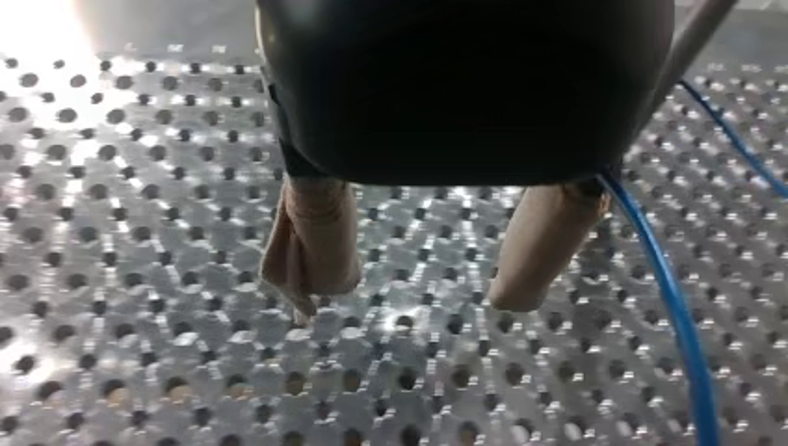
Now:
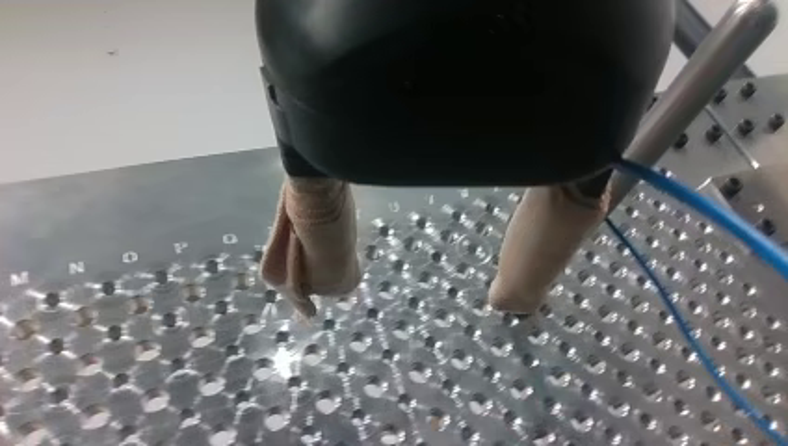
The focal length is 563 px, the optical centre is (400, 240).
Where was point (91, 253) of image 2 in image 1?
[229, 42]
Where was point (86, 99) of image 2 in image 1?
out of view
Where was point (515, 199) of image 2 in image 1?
hidden
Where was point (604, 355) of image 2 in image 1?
[683, 230]
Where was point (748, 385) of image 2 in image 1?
out of view
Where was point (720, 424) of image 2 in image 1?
out of view
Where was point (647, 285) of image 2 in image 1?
[754, 181]
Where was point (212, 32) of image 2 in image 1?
out of view
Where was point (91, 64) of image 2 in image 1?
out of view
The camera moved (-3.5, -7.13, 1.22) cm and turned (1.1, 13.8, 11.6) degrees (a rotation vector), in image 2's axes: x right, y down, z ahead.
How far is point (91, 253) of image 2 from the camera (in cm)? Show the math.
In image 1: (229, 42)
Lens distortion: small
Without the rotation = (229, 42) rotated by (-1.1, -13.8, -11.6) degrees = (27, 88)
Parallax in y = 88 - 253 = -165 px
Pixels from centre = 88 - 240 = -152 px
Depth = (focal length * move down - pixels from centre * move ahead) / parallax = (563 * (-7.13) - (-152) * 1.22) / (-165) = (-4014.19 - (-185.44)) / (-165) = -3828.75 / (-165) = 23.2 cm
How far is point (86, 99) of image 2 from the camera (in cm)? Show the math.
In image 1: out of view, so can't triangulate
Depth by eye ~ 27.8 cm
